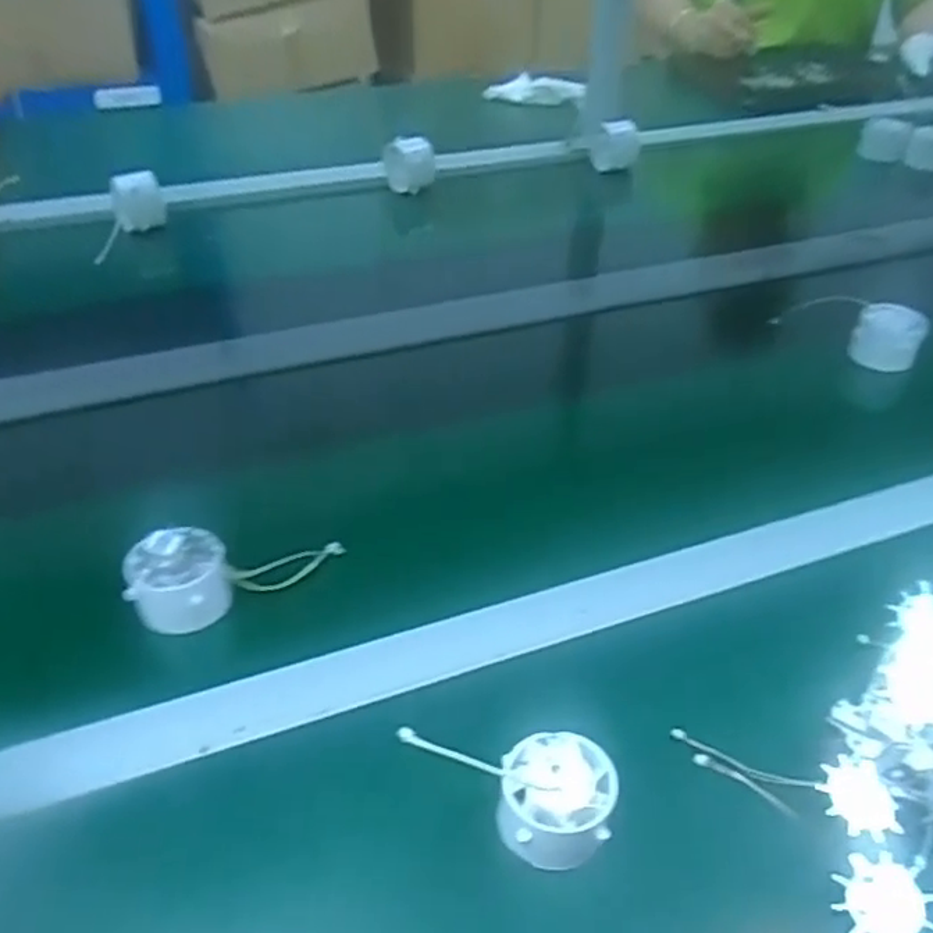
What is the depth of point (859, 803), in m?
0.405
